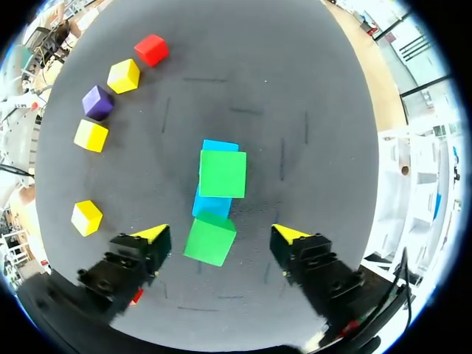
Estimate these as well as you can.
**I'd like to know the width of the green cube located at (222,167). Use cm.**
Close to 2.9 cm.

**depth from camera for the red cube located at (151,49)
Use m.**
Estimated at 0.125 m.

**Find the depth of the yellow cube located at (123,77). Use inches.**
Approximately 4.8 in.

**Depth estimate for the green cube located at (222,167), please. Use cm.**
9.9 cm from the camera.

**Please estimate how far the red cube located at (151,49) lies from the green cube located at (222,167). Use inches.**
They're about 6.6 in apart.

